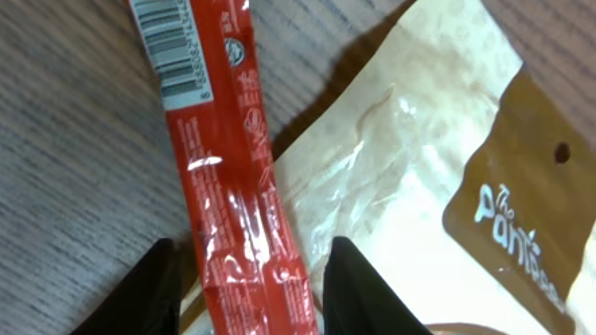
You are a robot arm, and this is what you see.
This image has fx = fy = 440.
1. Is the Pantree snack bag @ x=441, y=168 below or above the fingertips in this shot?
Above
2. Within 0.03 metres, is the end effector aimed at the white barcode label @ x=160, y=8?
No
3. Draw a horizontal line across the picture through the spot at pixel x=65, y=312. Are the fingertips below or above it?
Above
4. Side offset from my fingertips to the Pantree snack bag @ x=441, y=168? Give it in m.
0.07 metres to the right
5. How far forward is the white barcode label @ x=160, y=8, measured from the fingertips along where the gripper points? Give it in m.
~0.04 metres
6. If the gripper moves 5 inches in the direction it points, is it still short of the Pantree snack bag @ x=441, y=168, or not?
No
